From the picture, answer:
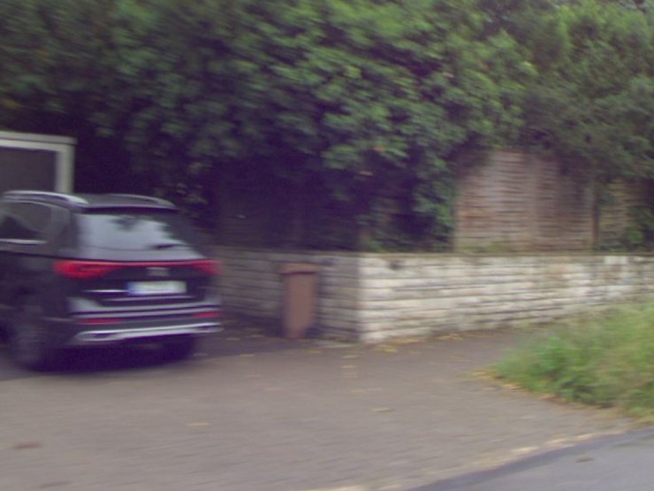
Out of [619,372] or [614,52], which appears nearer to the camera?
[619,372]

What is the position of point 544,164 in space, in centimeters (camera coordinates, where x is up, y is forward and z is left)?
(125, 1392, -366)

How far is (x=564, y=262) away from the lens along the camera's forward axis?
44.7 ft

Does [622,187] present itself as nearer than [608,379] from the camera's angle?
No

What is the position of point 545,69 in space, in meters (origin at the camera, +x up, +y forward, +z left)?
(3.05, 15.74, -4.17)

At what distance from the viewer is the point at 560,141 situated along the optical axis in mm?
14065

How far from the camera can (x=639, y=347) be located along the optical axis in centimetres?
823

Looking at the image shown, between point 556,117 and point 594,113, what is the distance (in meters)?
0.68

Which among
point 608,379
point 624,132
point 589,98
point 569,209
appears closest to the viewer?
point 608,379

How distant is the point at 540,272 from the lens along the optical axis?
522 inches

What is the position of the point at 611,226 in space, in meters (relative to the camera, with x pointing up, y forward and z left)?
(0.31, 15.26, -5.17)

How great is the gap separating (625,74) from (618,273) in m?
3.34

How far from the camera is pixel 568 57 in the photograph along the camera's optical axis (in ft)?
51.0

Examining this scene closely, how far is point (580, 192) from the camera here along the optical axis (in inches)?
576

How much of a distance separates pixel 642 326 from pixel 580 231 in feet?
18.4

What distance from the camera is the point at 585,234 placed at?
48.1 ft

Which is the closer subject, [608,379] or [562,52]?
[608,379]

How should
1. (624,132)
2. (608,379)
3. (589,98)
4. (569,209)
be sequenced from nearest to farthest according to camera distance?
(608,379) < (624,132) < (569,209) < (589,98)

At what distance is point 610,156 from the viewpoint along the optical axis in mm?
14191

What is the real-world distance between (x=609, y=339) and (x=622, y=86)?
7.89 m

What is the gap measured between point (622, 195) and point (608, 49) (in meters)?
2.46

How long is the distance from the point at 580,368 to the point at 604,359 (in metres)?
0.36

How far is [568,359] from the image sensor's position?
845cm
